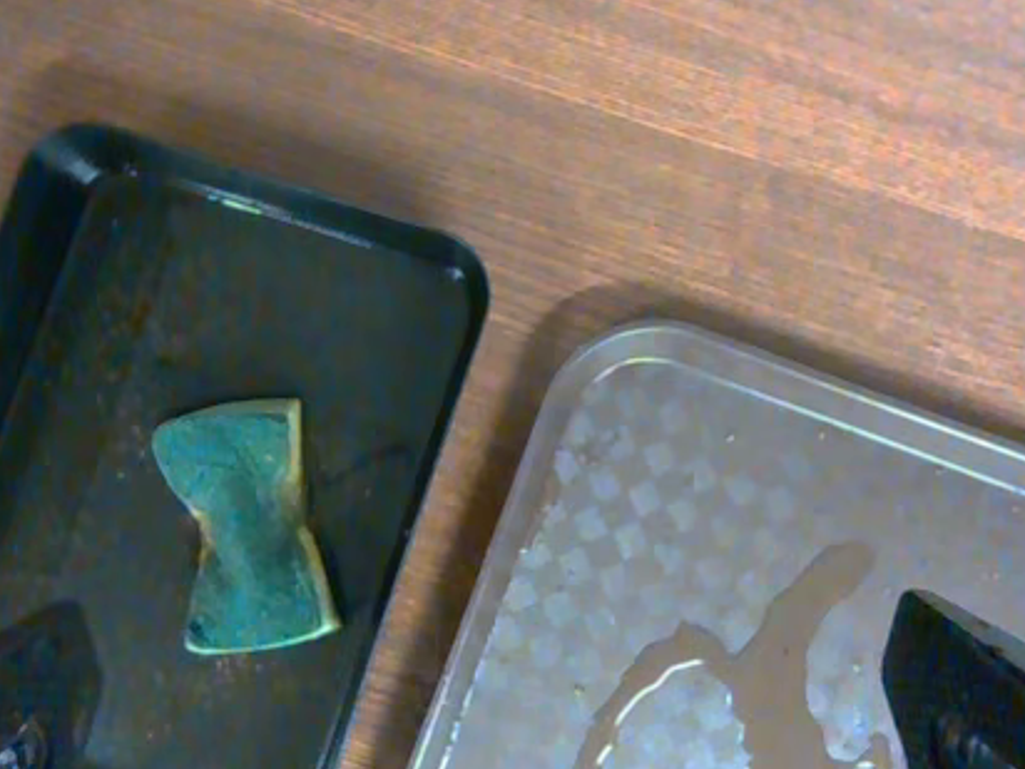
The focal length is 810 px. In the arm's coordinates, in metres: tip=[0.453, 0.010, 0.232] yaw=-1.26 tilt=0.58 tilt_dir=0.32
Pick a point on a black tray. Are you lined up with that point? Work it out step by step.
Black tray: pixel (36, 369)
Where the gripper would land: (498, 513)
Gap right in the picture ≈ -0.196 m
Gap up in the picture ≈ 0.058 m
Picture right, in the arm's axes = (cos(yaw), sin(yaw)) = (cos(-1.26), sin(-1.26)) = (0.306, -0.952)
Picture up, in the arm's axes = (-sin(yaw), cos(yaw)) = (0.952, 0.306)
Move = gap right × picture right + gap up × picture up = -0.196 × (0.306, -0.952) + 0.058 × (0.952, 0.306) = (-0.005, 0.204) m
Goal = tip + move = (0.453, 0.010) + (-0.005, 0.204) = (0.448, 0.214) m
Distance to move = √((-0.005)² + 0.204²) = 0.204 m
Lined up (within 0.02 m)? 0.204 ≥ 0.02, so no
